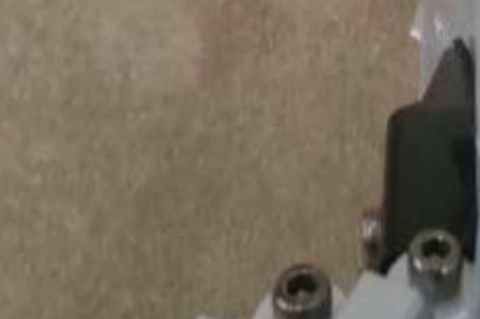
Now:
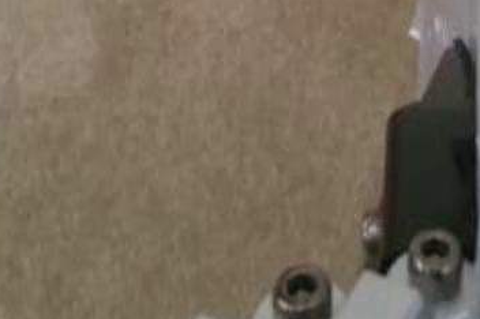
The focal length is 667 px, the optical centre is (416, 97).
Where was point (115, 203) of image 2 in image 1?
[227, 192]
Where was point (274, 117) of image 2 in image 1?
[372, 105]
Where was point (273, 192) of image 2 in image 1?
[375, 178]
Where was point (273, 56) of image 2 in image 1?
[368, 46]
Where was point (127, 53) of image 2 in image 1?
[230, 49]
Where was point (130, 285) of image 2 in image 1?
[245, 269]
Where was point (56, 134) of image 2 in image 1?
[169, 127]
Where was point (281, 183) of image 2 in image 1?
[382, 168]
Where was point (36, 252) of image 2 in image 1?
[157, 239]
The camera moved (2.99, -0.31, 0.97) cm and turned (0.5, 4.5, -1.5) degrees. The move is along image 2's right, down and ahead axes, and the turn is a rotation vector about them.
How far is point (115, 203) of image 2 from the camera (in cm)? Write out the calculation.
Same point in image 1: (227, 192)
Lens distortion: small, but non-square pixels can throw off triangulation
Depth by eye ≈ 42.4 cm
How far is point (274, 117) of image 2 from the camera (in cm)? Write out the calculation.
Same point in image 1: (372, 105)
Lens distortion: small
With the camera's turn undone = (372, 105) rotated by (-0.5, -4.5, 1.5) degrees = (319, 109)
Disparity in x = 319 - 274 = 45 px
Pixels from centre = 319 - 416 = -97 px
Depth = (focal length * move right - pixels from centre * move ahead) / disparity = (667 * 2.99 - (-97) * 0.97) / 45 = (1994.33 - (-94.09)) / 45 = 2088.42 / 45 = 46.4 cm
